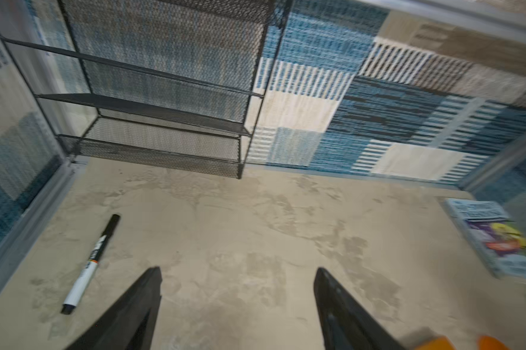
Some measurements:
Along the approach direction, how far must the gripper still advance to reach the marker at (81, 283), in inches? 5.1 inches or so.
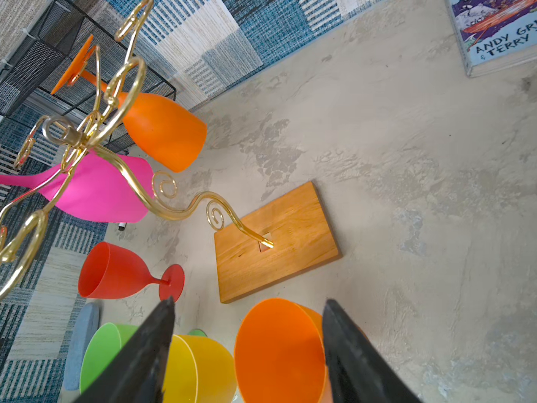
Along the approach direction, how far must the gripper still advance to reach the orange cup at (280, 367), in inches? 3.1 inches or so.
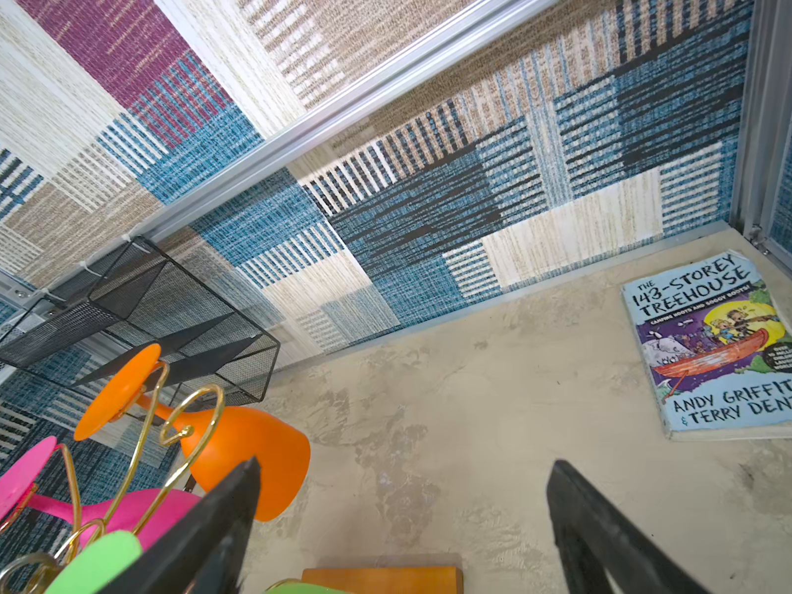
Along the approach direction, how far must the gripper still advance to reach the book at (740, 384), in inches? 7.5 inches or so.
